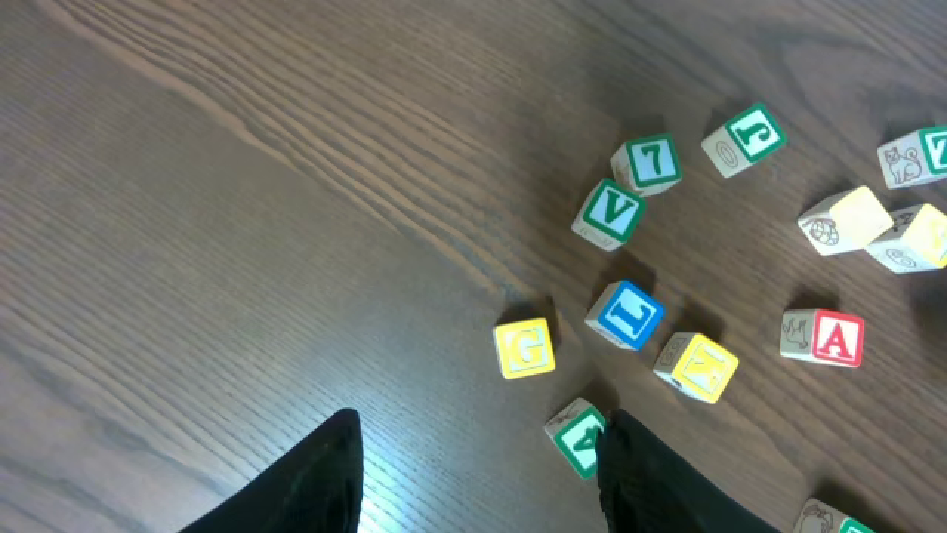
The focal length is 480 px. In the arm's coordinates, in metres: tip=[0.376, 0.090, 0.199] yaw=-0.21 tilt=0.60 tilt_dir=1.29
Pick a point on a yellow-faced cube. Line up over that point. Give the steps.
Yellow-faced cube: at (521, 338)
Spot straight below the gripper: (459, 370)
Offset right in the picture ≈ 0.034 m
Offset up in the picture ≈ 0.021 m
Picture right, in the arm's axes = (cos(yaw), sin(yaw)) = (cos(-0.21), sin(-0.21)) = (0.978, -0.208)
Picture up, in the arm's axes = (-sin(yaw), cos(yaw)) = (0.208, 0.978)
Move = offset right × picture right + offset up × picture up = 0.034 × (0.978, -0.208) + 0.021 × (0.208, 0.978) = (0.038, 0.013) m
Goal = tip + move = (0.376, 0.090) + (0.038, 0.013) = (0.414, 0.103) m
Distance to move = √(0.038² + 0.013²) = 0.040 m
Lined up before moving (within 0.02 m)? 0.040 ≥ 0.02, so no
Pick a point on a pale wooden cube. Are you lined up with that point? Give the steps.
Pale wooden cube: at (850, 219)
Spot straight below the gripper: (459, 370)
Offset right in the picture ≈ 0.233 m
Offset up in the picture ≈ 0.093 m
Picture right, in the arm's axes = (cos(yaw), sin(yaw)) = (cos(-0.21), sin(-0.21)) = (0.978, -0.208)
Picture up, in the arm's axes = (-sin(yaw), cos(yaw)) = (0.208, 0.978)
Move = offset right × picture right + offset up × picture up = 0.233 × (0.978, -0.208) + 0.093 × (0.208, 0.978) = (0.247, 0.042) m
Goal = tip + move = (0.376, 0.090) + (0.247, 0.042) = (0.623, 0.132) m
Distance to move = √(0.247² + 0.042²) = 0.251 m
Lined up (within 0.02 m)? 0.251 ≥ 0.02, so no
